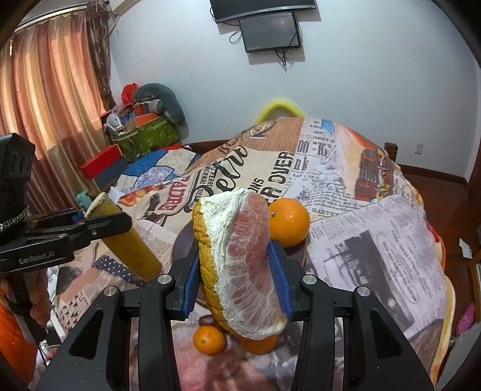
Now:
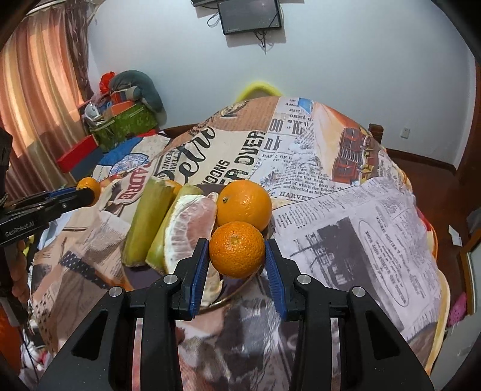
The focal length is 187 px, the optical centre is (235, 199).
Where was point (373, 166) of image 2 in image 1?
[389, 185]
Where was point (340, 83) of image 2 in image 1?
[357, 101]
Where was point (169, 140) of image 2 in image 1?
[195, 154]
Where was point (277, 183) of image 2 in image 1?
[308, 201]
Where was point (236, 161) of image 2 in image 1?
[269, 180]
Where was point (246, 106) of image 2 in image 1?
[274, 127]
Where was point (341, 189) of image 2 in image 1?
[362, 206]
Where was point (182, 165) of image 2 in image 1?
[219, 181]
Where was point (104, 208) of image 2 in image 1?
[143, 217]
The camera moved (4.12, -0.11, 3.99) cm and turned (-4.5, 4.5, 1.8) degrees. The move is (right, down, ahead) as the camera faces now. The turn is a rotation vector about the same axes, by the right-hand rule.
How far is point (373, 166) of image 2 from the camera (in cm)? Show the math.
In image 1: (389, 185)
Lens distortion: too large to triangulate
Estimated depth ≈ 30.6 cm
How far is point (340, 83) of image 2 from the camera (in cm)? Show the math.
In image 1: (357, 101)
Lens distortion: too large to triangulate
Estimated depth ≈ 96.6 cm
